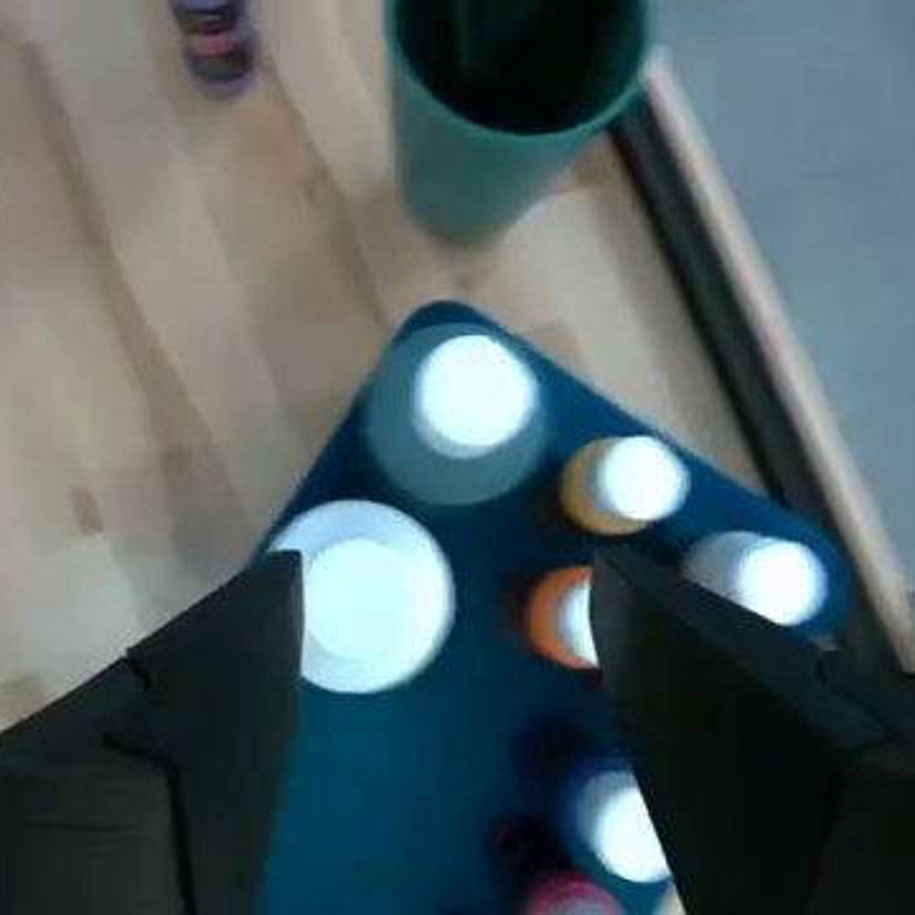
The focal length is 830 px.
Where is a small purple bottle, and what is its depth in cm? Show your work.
Pixel: (230, 59)
Edge pixels: (184, 48), (255, 48)
Span in pixels = 255 − 184 = 71 px
True span ≈ 3.0 cm
Depth = focal length × true span / span in pixels = 830 × 3.0 / 71 = 35.1 cm
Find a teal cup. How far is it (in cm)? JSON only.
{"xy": [512, 67], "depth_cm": 30.8}
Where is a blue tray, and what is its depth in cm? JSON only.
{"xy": [405, 779], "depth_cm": 34.3}
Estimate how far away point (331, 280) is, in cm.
36.8
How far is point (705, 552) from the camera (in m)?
0.29
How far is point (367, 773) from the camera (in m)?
0.34
